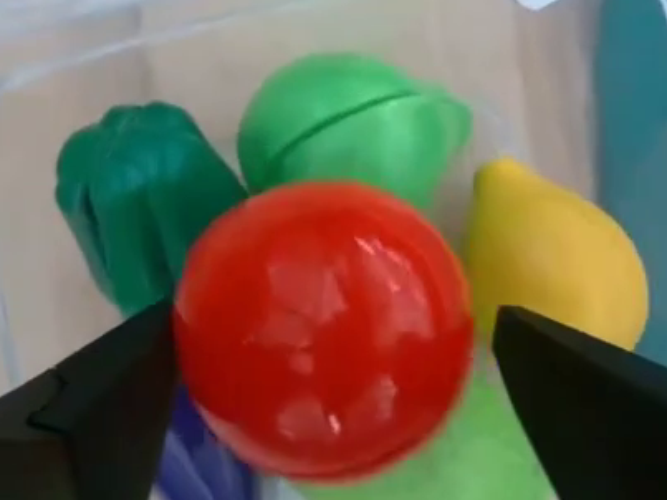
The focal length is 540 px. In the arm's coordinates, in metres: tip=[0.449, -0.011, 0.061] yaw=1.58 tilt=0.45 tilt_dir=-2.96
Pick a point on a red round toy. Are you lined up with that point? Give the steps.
Red round toy: at (321, 323)
Spot straight below the gripper: (335, 327)
Gap right in the image ≈ -0.002 m
Gap up in the image ≈ 0.003 m
Image right, in the arm's axes = (cos(yaw), sin(yaw)) = (cos(1.58), sin(1.58)) = (-0.009, 1.000)
Image up, in the arm's axes = (-sin(yaw), cos(yaw)) = (-1.000, -0.009)
Move = gap right × image right + gap up × image up = -0.002 × (-0.009, 1.000) + 0.003 × (-1.000, -0.009) = (-0.003, -0.002) m
Target = tip + move = (0.449, -0.011) + (-0.003, -0.002) = (0.446, -0.013) m
Distance to move = √((-0.003)² + (-0.002)²) = 0.004 m
Lined up (within 0.02 m)? 0.004 < 0.02, so yes
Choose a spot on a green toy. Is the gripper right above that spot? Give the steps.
Green toy: at (131, 199)
Spot straight below the gripper: (335, 327)
Gap right in the image ≈ -0.042 m
Gap up in the image ≈ 0.026 m
Image right, in the arm's axes = (cos(yaw), sin(yaw)) = (cos(1.58), sin(1.58)) = (-0.009, 1.000)
Image up, in the arm's axes = (-sin(yaw), cos(yaw)) = (-1.000, -0.009)
Move = gap right × image right + gap up × image up = -0.042 × (-0.009, 1.000) + 0.026 × (-1.000, -0.009) = (-0.026, -0.042) m
Target = tip + move = (0.449, -0.011) + (-0.026, -0.042) = (0.423, -0.053) m
Distance to move = √((-0.026)² + (-0.042)²) = 0.049 m
Lined up (within 0.02 m)? 0.049 ≥ 0.02, so no
